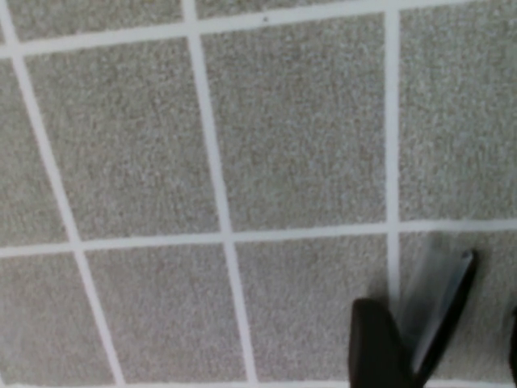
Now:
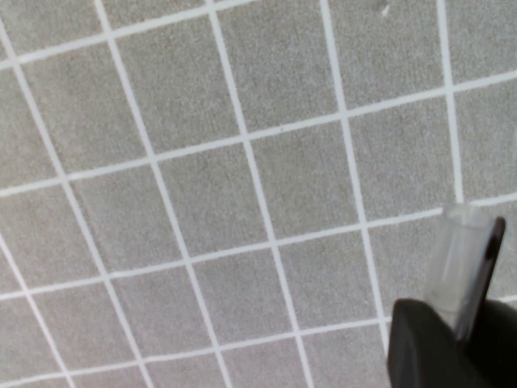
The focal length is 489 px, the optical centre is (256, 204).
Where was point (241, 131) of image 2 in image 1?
[184, 12]
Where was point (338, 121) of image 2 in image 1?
[381, 16]
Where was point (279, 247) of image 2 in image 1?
[238, 246]
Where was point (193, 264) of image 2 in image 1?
[87, 253]
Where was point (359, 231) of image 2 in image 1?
[382, 237]
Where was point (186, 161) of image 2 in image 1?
[76, 61]
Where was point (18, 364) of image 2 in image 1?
out of view
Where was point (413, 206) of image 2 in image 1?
[491, 206]
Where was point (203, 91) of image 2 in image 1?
out of view
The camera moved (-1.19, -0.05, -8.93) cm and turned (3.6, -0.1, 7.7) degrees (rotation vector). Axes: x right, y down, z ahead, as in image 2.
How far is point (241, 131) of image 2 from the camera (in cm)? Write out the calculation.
Match in image 1: (184, 12)
Lens distortion: small
Without the rotation = (184, 12) rotated by (-3.6, 0.1, -7.7) degrees = (164, 58)
Disparity in x = 164 - 241 = -77 px
Pixels from centre = 164 - 256 = -92 px
Depth = (focal length * move right - pixels from centre * move ahead) / disparity = (489 * (-1.19) - (-92) * (-8.93)) / (-77) = (-581.91 - 821.56) / (-77) = -1403.47 / (-77) = 18.2 cm
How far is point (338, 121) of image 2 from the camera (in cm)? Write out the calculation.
Match in image 1: (381, 16)
Lens distortion: small
Without the rotation = (381, 16) rotated by (-3.6, 0.1, -7.7) degrees = (355, 36)
Disparity in y = 36 - 121 = -85 px
Pixels from centre = 36 - 204 = -168 px
Depth = (focal length * move down - pixels from centre * move ahead) / disparity = (489 * (-0.05) - (-168) * (-8.93)) / (-85) = (-24.45 - 1500.24) / (-85) = -1524.69 / (-85) = 17.9 cm
